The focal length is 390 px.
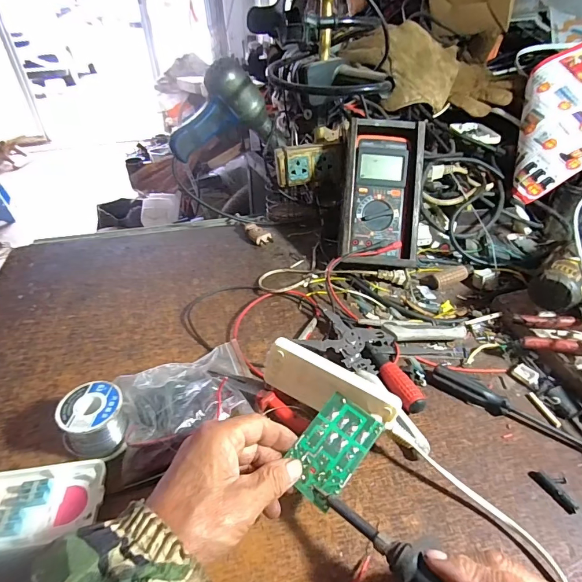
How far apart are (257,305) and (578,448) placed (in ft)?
1.22

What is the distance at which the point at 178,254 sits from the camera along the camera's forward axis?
1.995ft

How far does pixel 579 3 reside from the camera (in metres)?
0.88

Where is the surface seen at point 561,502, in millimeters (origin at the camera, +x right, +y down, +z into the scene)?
(226, 176, 323)

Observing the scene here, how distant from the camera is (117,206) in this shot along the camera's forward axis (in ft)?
6.68

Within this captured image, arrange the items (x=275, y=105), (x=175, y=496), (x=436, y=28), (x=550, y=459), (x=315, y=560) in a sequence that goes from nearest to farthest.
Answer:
(x=175, y=496)
(x=315, y=560)
(x=550, y=459)
(x=275, y=105)
(x=436, y=28)

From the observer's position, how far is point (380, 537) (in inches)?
10.18

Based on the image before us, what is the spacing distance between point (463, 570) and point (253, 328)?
31.7cm

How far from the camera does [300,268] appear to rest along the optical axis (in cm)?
58.3

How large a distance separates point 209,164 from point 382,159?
179.2 centimetres

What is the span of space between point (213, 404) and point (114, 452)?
93mm

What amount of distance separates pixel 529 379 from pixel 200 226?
1.837 ft

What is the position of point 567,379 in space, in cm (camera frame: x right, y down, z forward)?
(29.2, 9.3, 40.8)

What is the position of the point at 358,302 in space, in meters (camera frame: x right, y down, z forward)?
(0.091, 0.016, 0.521)

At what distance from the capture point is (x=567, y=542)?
0.30 metres

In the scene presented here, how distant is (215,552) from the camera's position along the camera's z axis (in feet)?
0.77

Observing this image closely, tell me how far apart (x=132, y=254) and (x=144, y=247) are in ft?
0.09

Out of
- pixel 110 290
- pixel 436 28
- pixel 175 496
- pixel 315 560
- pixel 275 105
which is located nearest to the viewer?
pixel 175 496

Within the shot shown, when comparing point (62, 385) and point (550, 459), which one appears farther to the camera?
point (62, 385)

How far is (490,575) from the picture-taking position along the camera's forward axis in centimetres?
22.3

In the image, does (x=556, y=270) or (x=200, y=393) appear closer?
(x=200, y=393)

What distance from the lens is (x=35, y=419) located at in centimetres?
37.8

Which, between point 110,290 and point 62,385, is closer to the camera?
point 62,385
